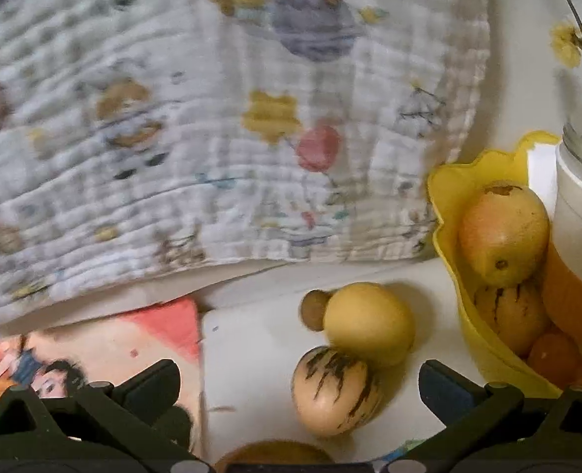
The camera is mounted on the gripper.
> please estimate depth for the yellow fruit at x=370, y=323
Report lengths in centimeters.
20.6
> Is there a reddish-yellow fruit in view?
yes
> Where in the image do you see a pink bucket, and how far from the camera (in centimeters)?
not in view
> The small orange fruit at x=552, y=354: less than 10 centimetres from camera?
no
